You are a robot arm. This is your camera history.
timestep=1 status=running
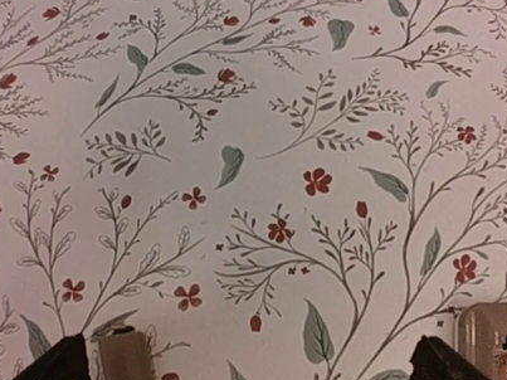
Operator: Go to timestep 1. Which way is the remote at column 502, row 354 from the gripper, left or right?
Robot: The remote at column 502, row 354? right.
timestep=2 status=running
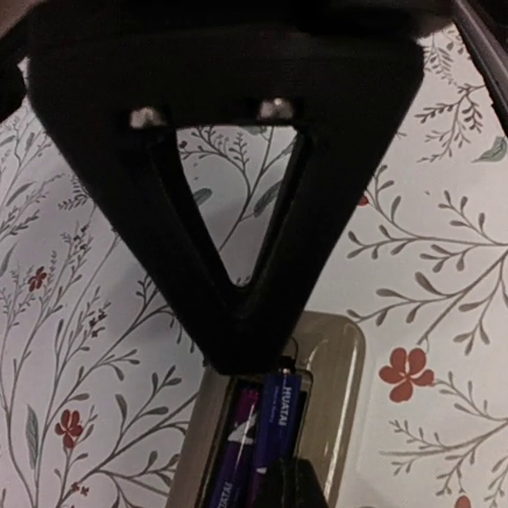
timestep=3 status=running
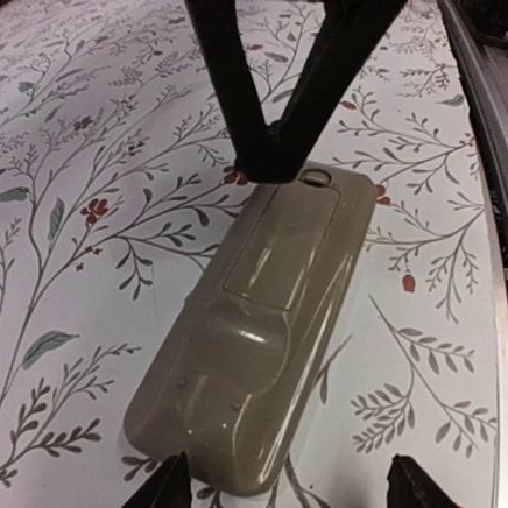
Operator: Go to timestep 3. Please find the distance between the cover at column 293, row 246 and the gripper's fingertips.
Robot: My estimate: 7.1 cm.
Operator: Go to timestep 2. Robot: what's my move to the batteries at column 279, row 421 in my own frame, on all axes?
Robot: You'd move 0.3 cm to the left, 0.8 cm up and 1.3 cm forward.
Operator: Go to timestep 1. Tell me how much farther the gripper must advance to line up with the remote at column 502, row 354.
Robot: Around 4.2 cm to go.
